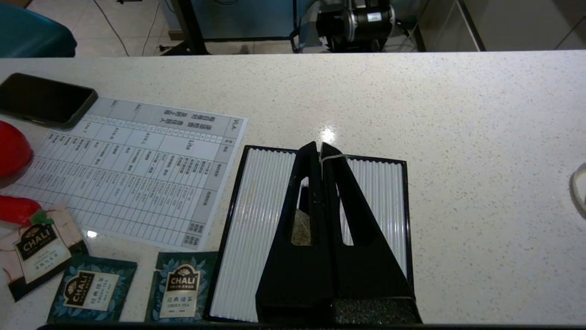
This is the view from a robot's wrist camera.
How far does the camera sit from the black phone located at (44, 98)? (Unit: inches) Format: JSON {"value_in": 18.9}
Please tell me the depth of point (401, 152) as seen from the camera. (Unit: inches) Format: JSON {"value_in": 16.0}
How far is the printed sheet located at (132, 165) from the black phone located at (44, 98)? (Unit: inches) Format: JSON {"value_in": 8.3}
